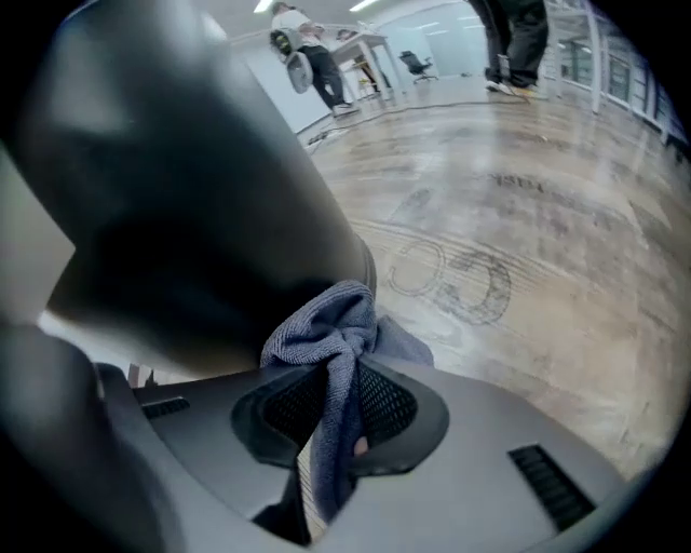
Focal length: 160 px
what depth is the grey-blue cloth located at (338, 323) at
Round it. 4 in.
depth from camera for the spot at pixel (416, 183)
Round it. 9 in.
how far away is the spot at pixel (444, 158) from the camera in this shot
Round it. 9 in.
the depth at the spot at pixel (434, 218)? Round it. 7 in.
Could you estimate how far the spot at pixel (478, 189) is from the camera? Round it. 6 in.
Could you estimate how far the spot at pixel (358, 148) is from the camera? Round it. 17 in.
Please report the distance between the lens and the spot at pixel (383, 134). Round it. 17 in.
